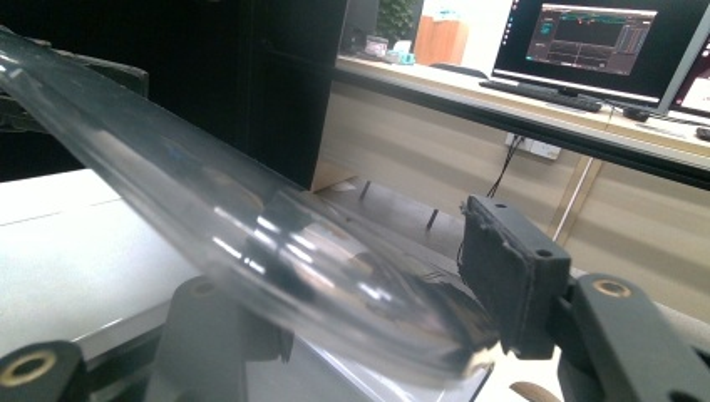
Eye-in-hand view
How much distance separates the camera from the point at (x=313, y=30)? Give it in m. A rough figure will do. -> 1.2
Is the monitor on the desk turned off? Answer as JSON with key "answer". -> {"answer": "no"}
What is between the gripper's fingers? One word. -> tube
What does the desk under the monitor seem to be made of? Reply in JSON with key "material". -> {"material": "wood"}
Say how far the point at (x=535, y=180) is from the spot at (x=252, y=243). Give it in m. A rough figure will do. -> 1.3
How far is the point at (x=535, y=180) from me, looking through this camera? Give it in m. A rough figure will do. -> 1.2
